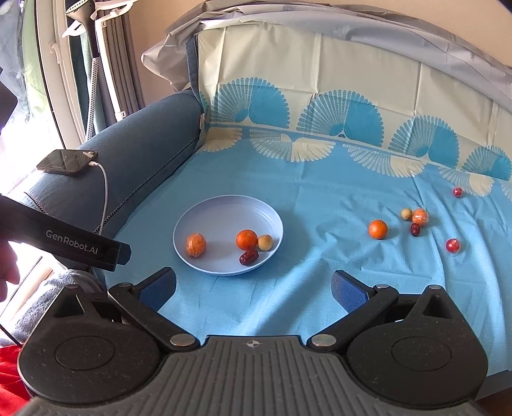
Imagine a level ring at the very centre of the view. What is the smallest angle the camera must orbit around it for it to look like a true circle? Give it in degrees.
50
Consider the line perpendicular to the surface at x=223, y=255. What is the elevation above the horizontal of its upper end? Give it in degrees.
88
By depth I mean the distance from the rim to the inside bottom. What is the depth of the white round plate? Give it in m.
0.02
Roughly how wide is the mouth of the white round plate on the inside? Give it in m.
0.18
